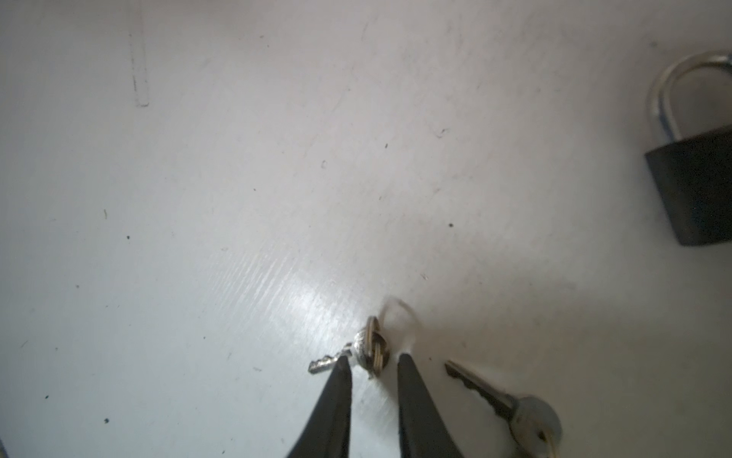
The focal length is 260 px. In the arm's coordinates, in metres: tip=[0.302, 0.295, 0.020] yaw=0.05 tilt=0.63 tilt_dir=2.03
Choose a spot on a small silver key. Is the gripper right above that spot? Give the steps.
Small silver key: pixel (535, 425)
Spot straight below the gripper: (372, 369)
Error right in the image: about 0.055 m
Error up in the image: about -0.016 m
Image right, in the arm's axes = (cos(yaw), sin(yaw)) = (cos(0.05), sin(0.05)) = (0.999, 0.050)
Image up, in the arm's axes = (-sin(yaw), cos(yaw)) = (-0.050, 0.999)
Move = error right * image right + error up * image up = 0.055 * (0.999, 0.050) + (-0.016) * (-0.050, 0.999) = (0.056, -0.013) m
Goal = tip + move = (0.302, 0.295) + (0.056, -0.013) = (0.358, 0.282) m
Length of the move = sqrt(0.056^2 + (-0.013)^2) = 0.057 m
Lined up (within 0.02 m)? 0.057 >= 0.02, so no
